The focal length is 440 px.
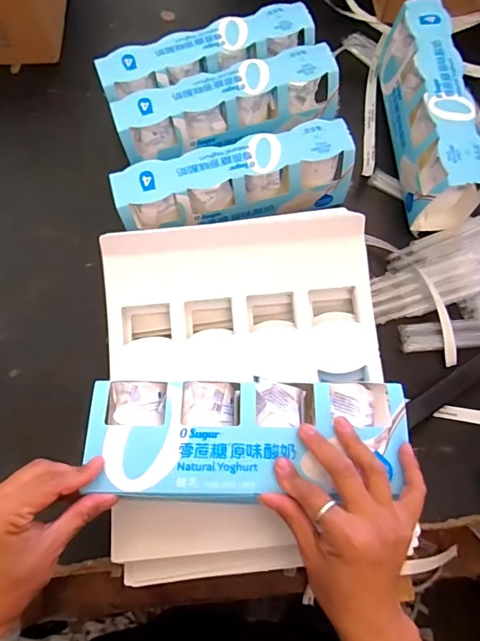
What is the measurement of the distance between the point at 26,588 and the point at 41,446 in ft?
0.654

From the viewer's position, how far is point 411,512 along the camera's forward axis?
331 mm

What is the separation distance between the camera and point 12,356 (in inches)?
20.24

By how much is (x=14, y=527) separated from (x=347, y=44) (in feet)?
2.323

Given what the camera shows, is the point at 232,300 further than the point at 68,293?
No

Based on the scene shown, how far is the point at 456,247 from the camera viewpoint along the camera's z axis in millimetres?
524

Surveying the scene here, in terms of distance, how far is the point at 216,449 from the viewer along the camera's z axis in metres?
0.363

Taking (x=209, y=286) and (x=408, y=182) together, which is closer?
(x=209, y=286)

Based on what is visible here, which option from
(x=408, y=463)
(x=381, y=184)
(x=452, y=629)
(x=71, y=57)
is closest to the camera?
(x=408, y=463)

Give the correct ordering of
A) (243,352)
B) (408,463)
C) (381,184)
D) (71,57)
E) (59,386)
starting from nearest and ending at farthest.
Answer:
(408,463)
(243,352)
(59,386)
(381,184)
(71,57)

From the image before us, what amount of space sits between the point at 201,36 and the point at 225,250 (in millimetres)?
288

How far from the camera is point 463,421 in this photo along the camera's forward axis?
49.1 cm

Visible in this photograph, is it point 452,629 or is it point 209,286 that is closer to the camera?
point 209,286

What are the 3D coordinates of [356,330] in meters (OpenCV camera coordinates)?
(0.120, 0.011, 0.448)

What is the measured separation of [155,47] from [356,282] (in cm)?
37.2

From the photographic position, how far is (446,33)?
518 mm

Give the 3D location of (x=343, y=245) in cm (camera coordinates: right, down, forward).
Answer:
(10.5, -7.6, 44.3)

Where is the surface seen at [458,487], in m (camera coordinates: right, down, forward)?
(0.233, 0.178, 0.462)

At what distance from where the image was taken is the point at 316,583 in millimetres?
324

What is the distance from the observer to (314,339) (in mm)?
445

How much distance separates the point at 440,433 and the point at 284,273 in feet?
0.834

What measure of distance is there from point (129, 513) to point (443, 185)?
0.461 meters

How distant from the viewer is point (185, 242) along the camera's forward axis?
44.4 cm
